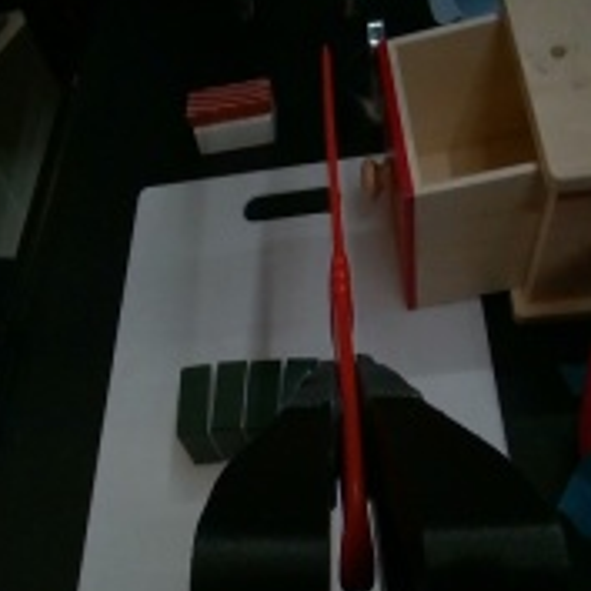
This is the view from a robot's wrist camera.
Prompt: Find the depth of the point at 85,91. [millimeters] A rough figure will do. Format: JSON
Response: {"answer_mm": 555}

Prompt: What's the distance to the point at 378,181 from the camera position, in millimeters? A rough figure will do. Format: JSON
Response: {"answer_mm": 399}

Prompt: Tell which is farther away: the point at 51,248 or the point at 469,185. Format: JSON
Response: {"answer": "point at 51,248"}

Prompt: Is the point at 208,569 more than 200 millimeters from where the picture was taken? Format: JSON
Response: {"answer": false}

